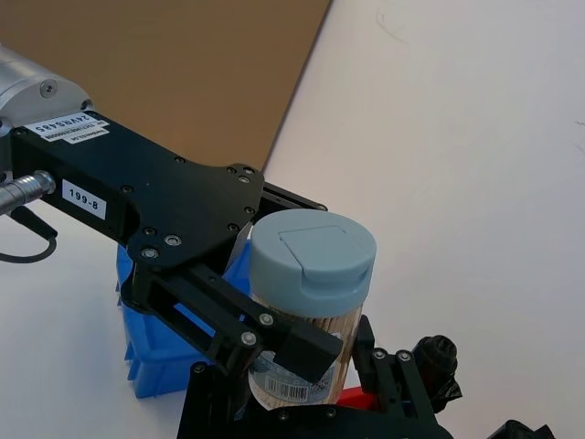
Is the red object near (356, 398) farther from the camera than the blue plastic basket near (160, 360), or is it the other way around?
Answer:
Of the two, the red object near (356, 398) and the blue plastic basket near (160, 360), the farther is the red object.
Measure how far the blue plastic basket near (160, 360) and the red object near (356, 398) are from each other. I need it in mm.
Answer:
The blue plastic basket near (160, 360) and the red object near (356, 398) sit about 191 millimeters from each other.
